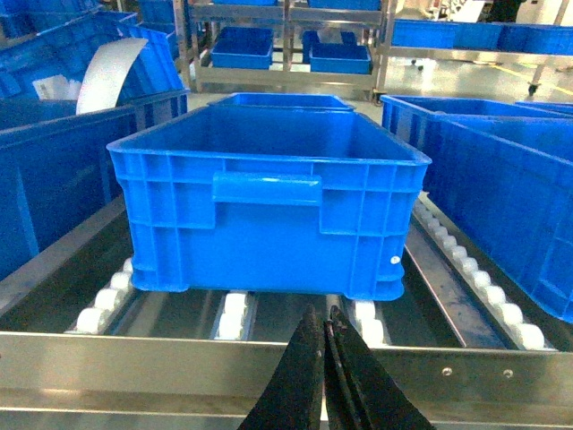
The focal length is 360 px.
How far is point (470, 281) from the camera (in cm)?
49.2
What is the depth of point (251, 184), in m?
0.335
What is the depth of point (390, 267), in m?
0.396
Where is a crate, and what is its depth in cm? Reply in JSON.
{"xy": [269, 206], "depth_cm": 36.1}
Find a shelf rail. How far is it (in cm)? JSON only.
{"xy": [135, 363], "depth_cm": 32.3}
